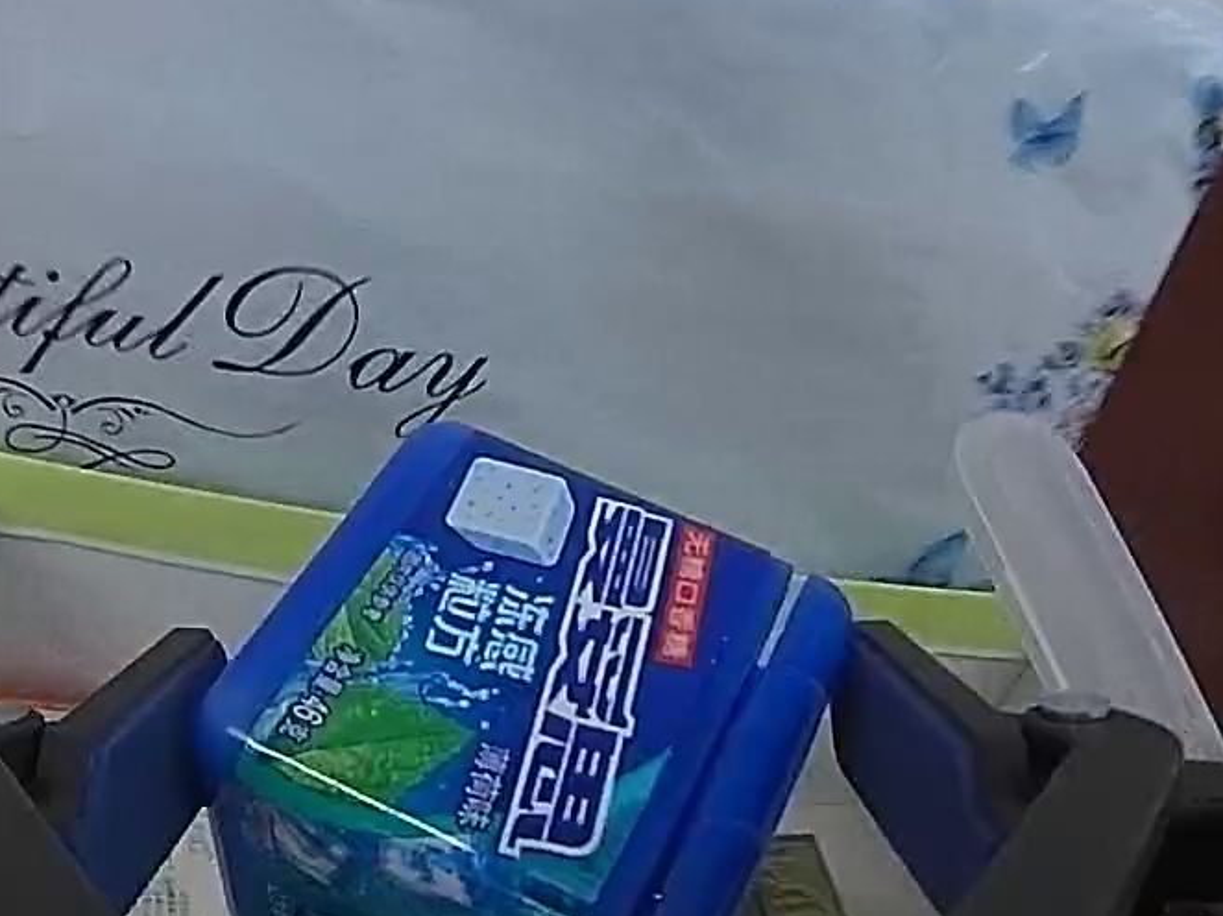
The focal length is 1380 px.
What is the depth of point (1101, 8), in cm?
26.7
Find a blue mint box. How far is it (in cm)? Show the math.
Position in the image: (503, 759)
Edge pixels: (251, 639), (756, 861)
Apparent size = √((756 - 251)² + (861 - 639)²) = 552 px
Actual size ≈ 5.3 cm
Distance from the camera = focal length × actual size / apparent size = 1380 × 5.3 / 552 = 13.2 cm
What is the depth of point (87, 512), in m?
0.285
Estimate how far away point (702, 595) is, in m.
0.140
